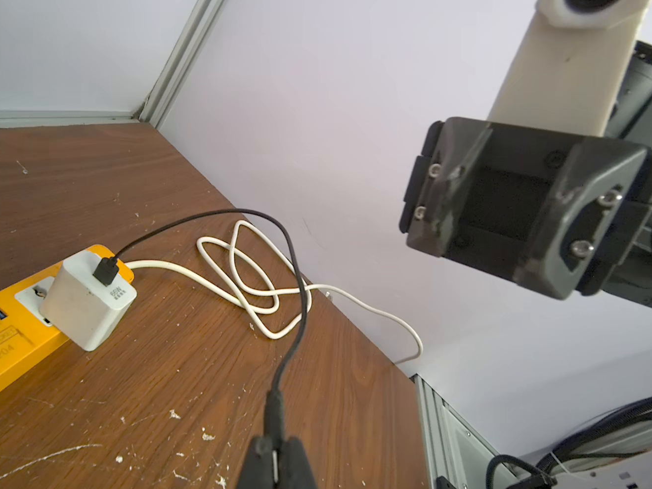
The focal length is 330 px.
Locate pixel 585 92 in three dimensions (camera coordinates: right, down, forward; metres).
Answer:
(0.114, -0.064, 0.176)

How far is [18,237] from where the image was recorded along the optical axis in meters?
0.27

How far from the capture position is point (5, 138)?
12.87 inches

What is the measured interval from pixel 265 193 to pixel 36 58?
0.37 meters

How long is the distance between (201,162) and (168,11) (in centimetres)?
22.8

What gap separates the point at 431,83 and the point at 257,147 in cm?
29.2

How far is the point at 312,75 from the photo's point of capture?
0.55 metres

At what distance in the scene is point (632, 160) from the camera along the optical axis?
0.15 meters

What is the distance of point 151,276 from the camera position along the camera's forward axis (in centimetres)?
35.2

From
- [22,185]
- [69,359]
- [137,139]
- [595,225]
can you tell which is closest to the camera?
[595,225]

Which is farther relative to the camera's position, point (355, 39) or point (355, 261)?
point (355, 261)

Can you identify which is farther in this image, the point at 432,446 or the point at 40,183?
the point at 432,446

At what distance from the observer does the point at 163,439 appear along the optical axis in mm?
254

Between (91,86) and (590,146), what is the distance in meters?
0.56

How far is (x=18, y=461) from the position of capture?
177 mm

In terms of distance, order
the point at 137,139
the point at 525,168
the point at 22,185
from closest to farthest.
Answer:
the point at 525,168 → the point at 22,185 → the point at 137,139

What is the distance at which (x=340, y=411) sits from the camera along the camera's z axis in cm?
45.7

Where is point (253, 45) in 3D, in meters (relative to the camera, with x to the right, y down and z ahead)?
(-0.125, -0.307, 0.549)

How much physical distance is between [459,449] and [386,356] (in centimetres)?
18.6

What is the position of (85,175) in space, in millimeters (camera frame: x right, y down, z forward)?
(-305, -81, 378)

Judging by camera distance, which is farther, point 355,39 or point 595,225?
point 355,39

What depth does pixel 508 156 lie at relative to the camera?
0.18 m

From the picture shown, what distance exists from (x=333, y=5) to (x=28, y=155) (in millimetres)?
463
